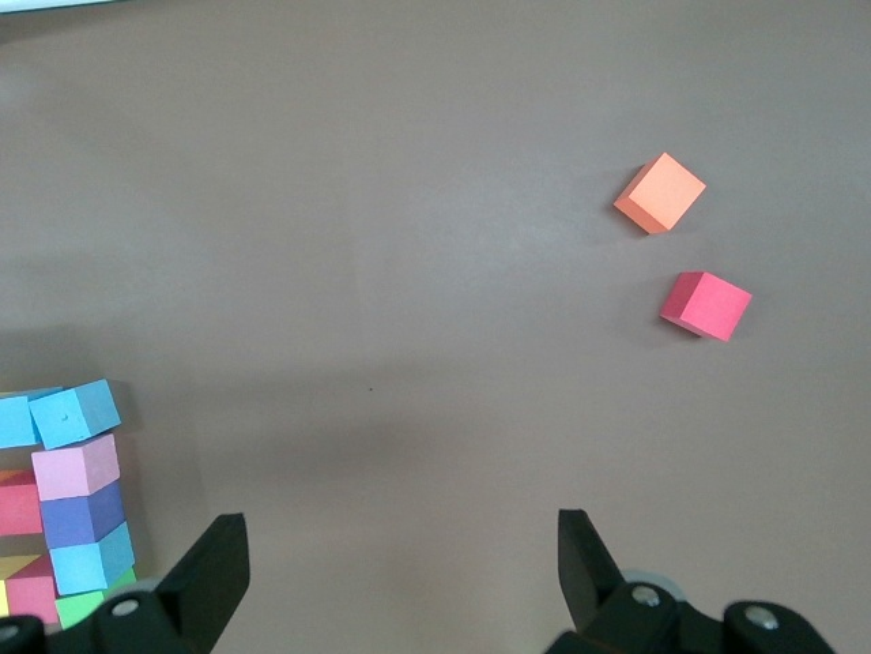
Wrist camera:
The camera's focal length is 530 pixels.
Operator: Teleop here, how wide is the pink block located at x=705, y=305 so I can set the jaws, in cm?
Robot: 8.1 cm
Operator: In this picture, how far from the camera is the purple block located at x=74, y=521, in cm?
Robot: 62.9 cm
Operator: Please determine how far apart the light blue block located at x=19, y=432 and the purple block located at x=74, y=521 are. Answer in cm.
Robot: 12.3 cm
